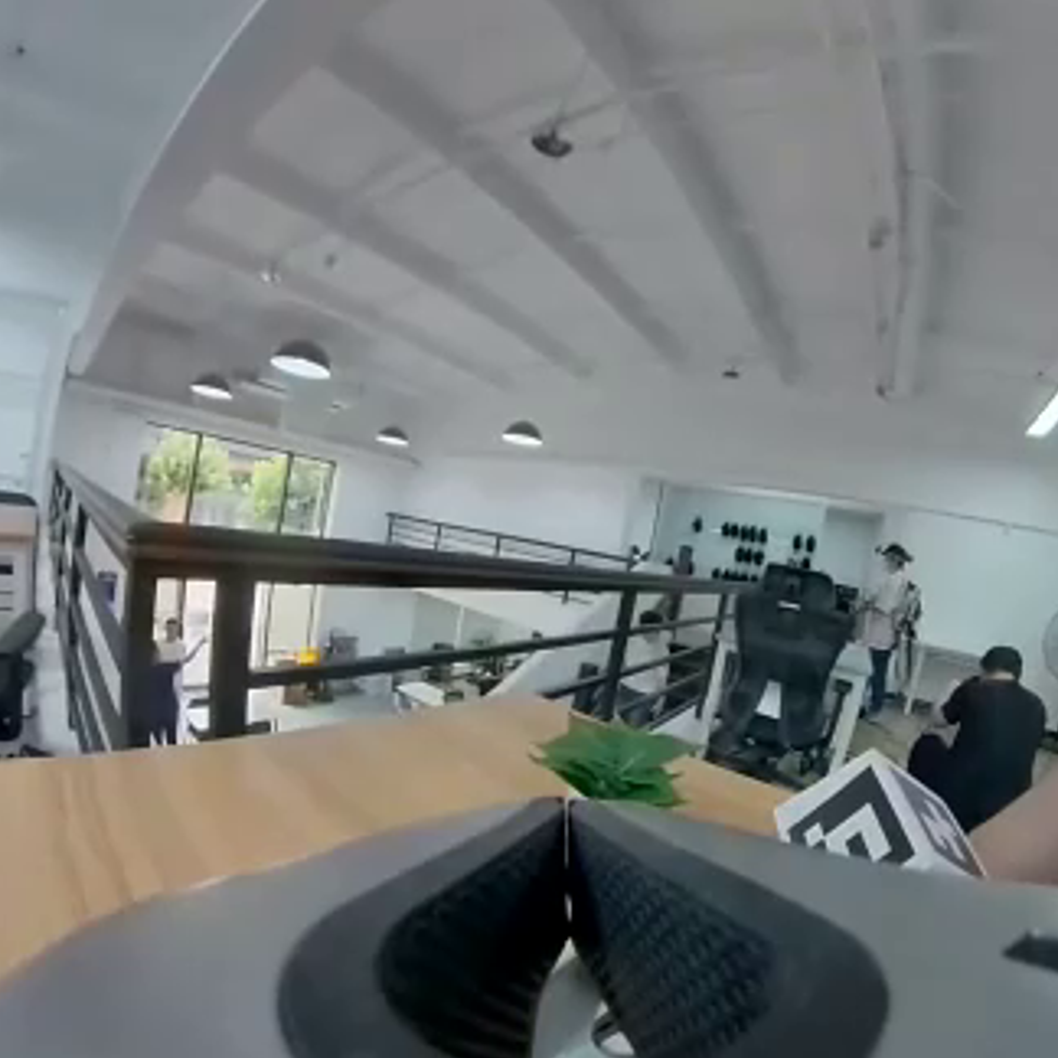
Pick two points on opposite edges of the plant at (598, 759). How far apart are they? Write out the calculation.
Real span ≈ 14.8 cm
Edges: (541, 747), (678, 776)
Span in pixels = √((678 - 541)² + (776 - 747)²) = 140 px
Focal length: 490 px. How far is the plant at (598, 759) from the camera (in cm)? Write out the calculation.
Distance = focal length · real span / span in pixels = 490 · 14.8 / 140 = 51.8 cm
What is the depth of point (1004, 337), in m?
3.343
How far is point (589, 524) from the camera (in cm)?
652.8
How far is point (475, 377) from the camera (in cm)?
667.8
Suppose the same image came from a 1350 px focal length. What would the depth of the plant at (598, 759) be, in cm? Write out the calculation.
Distance = focal length · real span / span in pixels = 1350 · 14.8 / 140 = 142.7 cm
